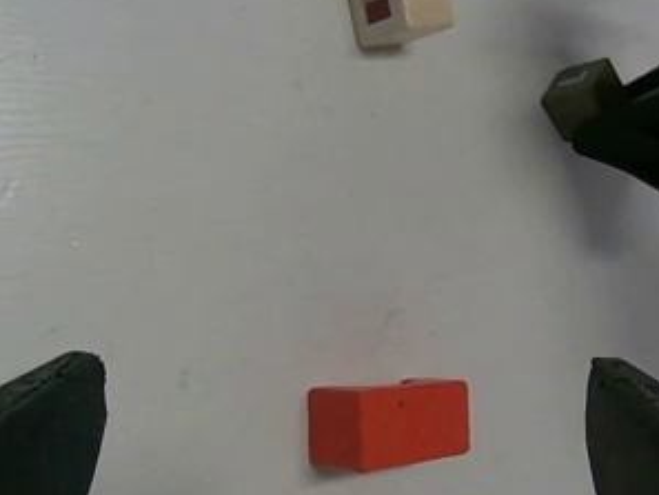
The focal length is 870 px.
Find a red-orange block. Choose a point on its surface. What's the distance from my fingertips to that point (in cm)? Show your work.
Where the fingertips would meet: at (340, 375), depth ≈ 14.9 cm
Red-orange block: at (367, 429), depth ≈ 31.6 cm
Ahead = object depth - fingertip depth = 31.6 - 14.9 = 16.7 cm
Right of the fingertips ≈ 0.4 cm
Down from the fingertips ≈ 3.8 cm
Straight-line distance = √(ahead² + right² + down²) = √(16.7² + 0.4² + 3.8²) = 17.1 cm
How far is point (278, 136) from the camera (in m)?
0.33
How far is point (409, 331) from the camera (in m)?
0.37
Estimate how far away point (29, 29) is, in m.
0.27
